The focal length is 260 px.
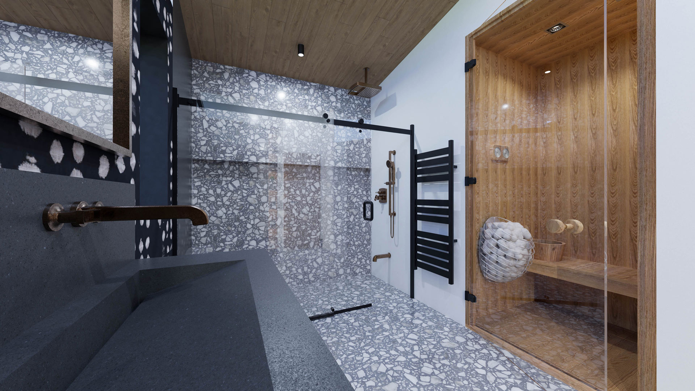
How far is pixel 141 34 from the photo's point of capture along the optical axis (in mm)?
1311

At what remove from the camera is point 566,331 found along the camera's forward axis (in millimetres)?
1349

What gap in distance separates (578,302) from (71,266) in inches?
75.4

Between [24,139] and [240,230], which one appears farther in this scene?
[240,230]

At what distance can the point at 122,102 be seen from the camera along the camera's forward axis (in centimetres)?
81

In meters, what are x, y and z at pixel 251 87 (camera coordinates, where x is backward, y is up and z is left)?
(-2.78, 1.17, 1.04)

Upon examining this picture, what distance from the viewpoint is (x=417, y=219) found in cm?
249

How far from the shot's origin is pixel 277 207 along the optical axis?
2.08m

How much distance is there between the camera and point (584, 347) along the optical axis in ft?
4.14

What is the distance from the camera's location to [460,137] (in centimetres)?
203

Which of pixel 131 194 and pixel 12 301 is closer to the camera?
pixel 12 301

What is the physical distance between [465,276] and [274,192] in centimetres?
162

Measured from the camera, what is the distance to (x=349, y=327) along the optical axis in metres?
2.00

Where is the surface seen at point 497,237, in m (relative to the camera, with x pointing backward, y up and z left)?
(-1.71, -0.28, -1.00)

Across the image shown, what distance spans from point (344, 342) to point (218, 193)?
1.62m

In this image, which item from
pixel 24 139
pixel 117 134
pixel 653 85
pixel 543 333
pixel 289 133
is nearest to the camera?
pixel 24 139

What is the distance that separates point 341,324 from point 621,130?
2021 millimetres

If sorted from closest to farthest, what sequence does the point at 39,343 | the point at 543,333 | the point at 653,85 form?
the point at 39,343 < the point at 653,85 < the point at 543,333

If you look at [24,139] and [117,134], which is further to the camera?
[117,134]

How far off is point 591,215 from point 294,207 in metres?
1.81

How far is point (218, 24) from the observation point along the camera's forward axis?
2.12 meters

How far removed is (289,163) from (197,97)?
91cm

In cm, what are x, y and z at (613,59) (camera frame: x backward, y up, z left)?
(-115, 61, -119)
